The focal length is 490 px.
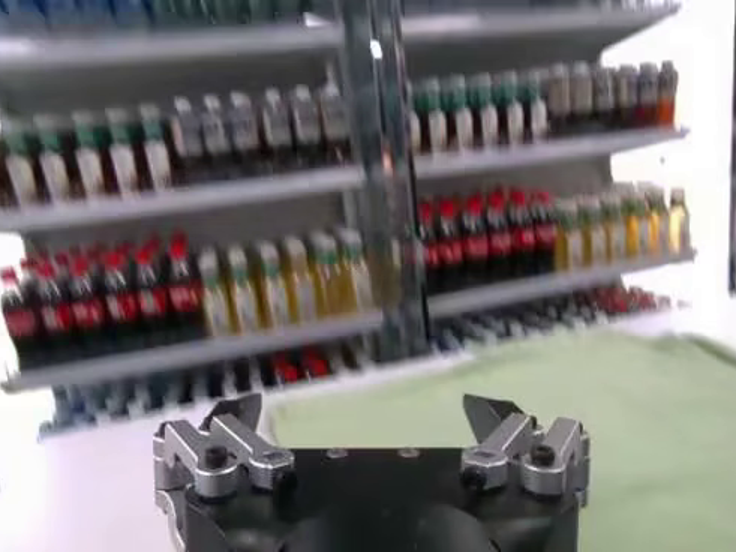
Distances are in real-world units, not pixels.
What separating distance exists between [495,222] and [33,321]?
91.4 cm

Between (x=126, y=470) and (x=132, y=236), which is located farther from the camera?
(x=132, y=236)

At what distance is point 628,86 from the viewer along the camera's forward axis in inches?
46.15

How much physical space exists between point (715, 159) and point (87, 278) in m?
2.323

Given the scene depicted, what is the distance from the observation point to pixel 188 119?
0.910 meters

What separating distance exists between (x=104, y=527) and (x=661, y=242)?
1230mm

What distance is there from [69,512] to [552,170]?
1321 millimetres

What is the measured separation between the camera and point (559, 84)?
1.120 m

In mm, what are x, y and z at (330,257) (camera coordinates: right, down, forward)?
(-74, -36, 944)

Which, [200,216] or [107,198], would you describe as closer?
[107,198]

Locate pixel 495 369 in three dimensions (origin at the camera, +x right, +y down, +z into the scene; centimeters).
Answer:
(14.4, 10.7, 56.9)

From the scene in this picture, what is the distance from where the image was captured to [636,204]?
1.150 meters

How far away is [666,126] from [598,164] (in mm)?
199

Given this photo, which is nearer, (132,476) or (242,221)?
(132,476)

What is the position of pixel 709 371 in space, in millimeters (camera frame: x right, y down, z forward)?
(361, 101, 540)

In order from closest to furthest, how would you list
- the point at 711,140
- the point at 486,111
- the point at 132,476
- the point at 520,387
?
1. the point at 132,476
2. the point at 520,387
3. the point at 486,111
4. the point at 711,140

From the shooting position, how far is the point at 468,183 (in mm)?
1290

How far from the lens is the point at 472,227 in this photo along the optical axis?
3.469 ft

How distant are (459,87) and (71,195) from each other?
2.562 feet

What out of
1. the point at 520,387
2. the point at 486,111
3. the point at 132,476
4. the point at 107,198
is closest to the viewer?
the point at 132,476

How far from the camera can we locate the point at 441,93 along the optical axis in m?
1.022

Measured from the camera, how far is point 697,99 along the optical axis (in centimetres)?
204.0

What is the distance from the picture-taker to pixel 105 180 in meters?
0.881
